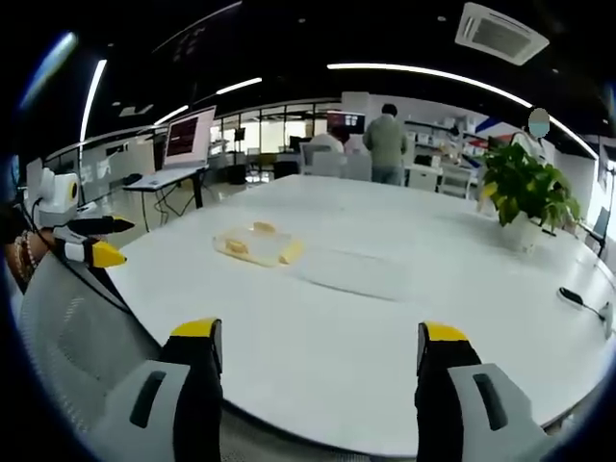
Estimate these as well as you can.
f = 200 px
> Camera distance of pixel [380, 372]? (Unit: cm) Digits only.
17.6
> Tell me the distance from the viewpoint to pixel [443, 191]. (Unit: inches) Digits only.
104.5
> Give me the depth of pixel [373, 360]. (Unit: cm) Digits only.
19.2
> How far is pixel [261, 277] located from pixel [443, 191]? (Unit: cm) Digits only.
319.5
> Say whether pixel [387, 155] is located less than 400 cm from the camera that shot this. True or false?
true
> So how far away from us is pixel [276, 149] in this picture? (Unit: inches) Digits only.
228.5
